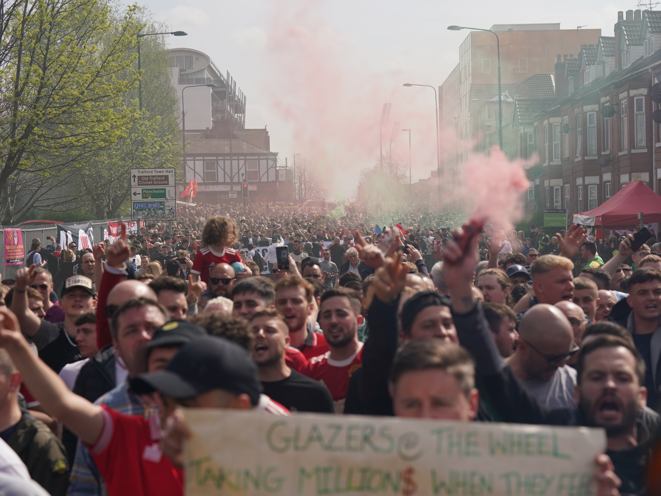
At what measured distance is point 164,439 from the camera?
251cm

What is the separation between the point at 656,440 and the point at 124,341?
2.88 metres

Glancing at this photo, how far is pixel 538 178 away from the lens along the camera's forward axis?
140 feet

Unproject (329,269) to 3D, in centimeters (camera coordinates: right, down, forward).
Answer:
(-1, 41, 1443)

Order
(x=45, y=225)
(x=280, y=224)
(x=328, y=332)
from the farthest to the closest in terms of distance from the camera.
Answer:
(x=280, y=224), (x=45, y=225), (x=328, y=332)

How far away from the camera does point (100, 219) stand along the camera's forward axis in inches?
1622

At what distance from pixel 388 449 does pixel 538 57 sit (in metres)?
72.4

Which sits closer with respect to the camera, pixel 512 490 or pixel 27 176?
pixel 512 490

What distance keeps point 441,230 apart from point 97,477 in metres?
20.0

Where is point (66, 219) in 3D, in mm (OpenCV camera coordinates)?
(-13890, -1480, 40065)

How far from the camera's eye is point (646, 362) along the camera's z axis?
5.51 meters

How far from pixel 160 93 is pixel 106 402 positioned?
43589 millimetres

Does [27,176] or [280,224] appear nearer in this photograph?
[27,176]

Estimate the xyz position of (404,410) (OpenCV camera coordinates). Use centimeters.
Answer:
(27, 60, 282)

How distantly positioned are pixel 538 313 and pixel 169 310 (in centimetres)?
258

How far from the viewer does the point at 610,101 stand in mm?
32615

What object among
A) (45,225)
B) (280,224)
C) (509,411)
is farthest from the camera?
(280,224)

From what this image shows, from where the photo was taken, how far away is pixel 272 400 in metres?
4.07

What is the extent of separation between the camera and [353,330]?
5053mm

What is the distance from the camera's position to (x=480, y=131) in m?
50.0

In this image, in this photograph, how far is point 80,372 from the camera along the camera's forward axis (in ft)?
14.6

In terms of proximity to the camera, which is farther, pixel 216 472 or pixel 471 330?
pixel 471 330

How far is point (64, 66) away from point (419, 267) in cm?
1708
